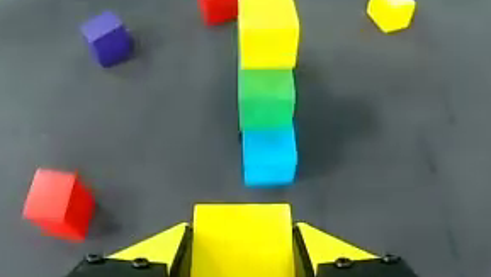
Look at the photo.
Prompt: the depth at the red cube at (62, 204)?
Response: 174 mm

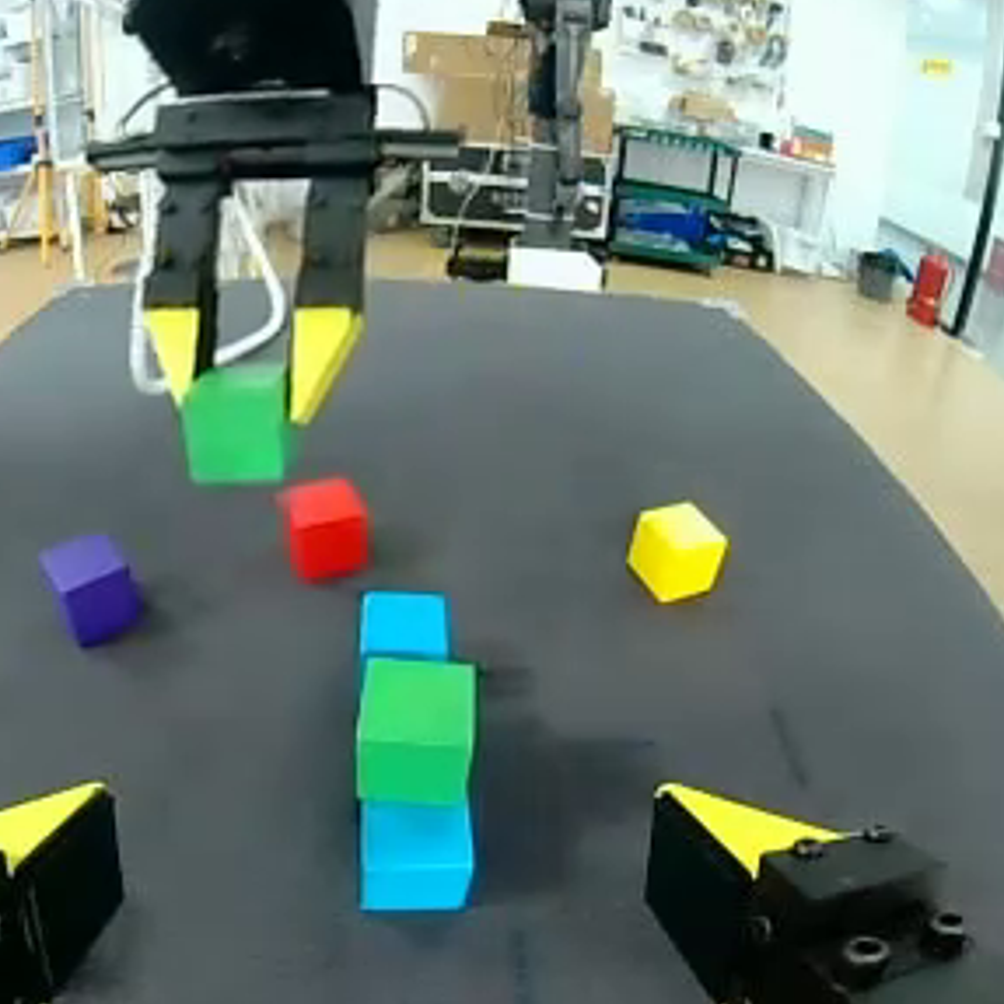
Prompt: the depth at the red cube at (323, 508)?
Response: 316 mm

